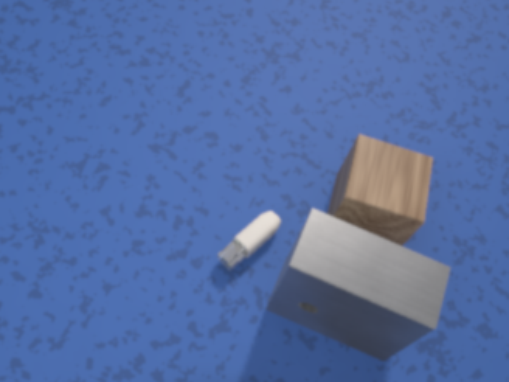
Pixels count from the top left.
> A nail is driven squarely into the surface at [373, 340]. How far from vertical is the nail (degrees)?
90
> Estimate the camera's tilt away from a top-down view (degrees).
32
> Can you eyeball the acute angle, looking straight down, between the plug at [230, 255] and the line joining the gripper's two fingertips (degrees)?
45
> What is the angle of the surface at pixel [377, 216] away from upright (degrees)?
1
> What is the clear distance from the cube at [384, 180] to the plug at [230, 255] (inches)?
1.2
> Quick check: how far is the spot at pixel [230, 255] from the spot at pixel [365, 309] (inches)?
3.6
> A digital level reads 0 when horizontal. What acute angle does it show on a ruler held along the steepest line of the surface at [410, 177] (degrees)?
0
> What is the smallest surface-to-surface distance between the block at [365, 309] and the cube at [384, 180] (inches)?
1.1
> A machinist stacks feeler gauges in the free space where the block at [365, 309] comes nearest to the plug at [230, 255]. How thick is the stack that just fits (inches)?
0.7
